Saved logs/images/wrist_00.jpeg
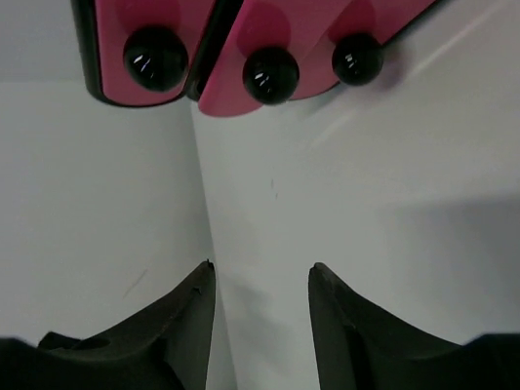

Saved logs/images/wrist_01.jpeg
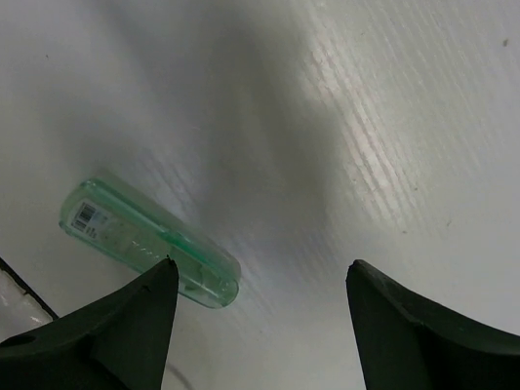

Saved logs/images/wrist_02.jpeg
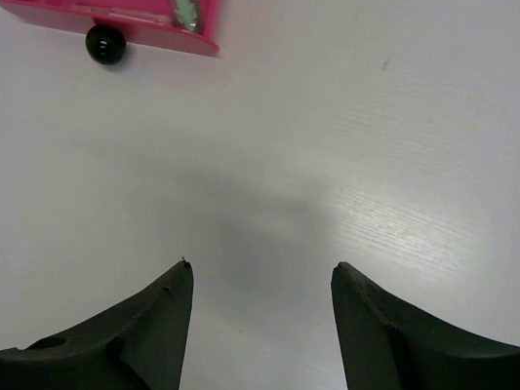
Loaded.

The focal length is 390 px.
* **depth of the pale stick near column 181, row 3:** 30.7 centimeters
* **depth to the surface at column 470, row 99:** 29.6 centimeters
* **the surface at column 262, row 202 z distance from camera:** 31.4 centimeters
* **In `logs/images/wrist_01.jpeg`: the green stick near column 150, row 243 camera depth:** 16.6 centimeters
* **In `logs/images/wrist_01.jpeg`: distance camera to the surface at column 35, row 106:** 15.9 centimeters
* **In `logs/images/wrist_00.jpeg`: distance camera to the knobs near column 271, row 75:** 20.0 centimeters
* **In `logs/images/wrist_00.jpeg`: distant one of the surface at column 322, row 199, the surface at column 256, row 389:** The surface at column 256, row 389
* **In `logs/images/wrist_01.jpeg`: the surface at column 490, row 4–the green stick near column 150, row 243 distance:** 16.3 centimeters
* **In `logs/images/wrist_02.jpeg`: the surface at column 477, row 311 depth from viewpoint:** 29.1 centimeters
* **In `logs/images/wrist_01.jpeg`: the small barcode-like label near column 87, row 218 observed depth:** 16.1 centimeters
